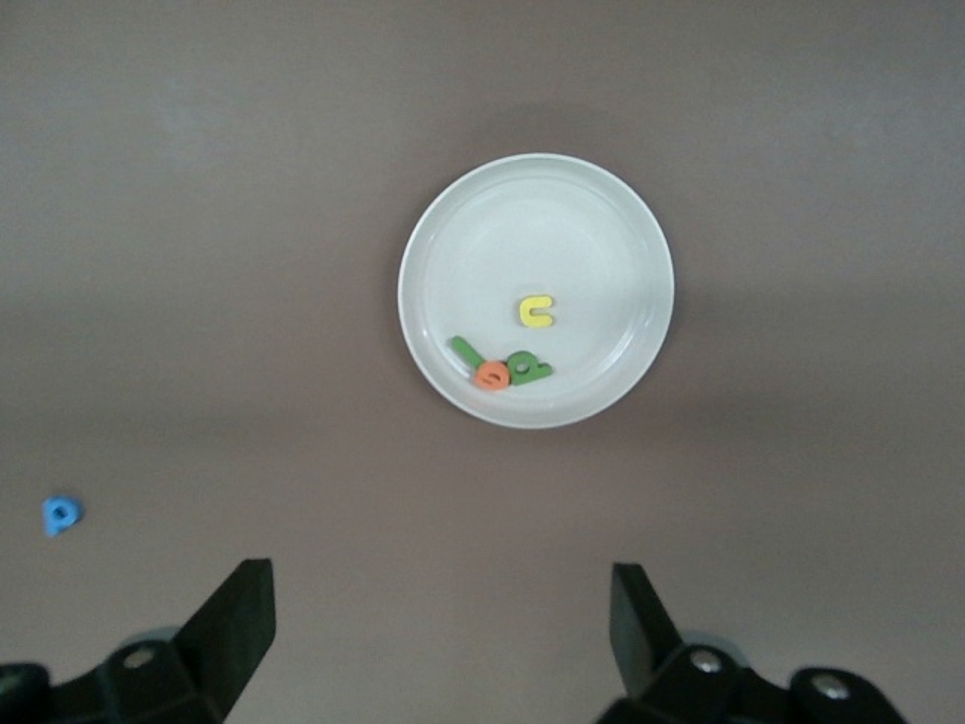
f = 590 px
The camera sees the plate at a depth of 426 mm.
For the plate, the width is 197 mm.
